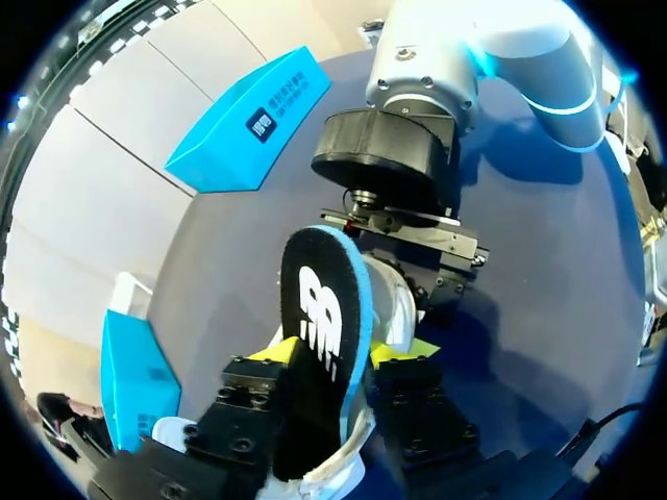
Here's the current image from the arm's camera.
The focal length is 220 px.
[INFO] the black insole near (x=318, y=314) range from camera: 0.095m
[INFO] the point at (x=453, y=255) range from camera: 0.116m
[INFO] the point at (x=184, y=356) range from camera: 0.310m
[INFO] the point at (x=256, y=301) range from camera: 0.275m
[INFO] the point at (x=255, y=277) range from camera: 0.292m
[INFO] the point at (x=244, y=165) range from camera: 0.336m
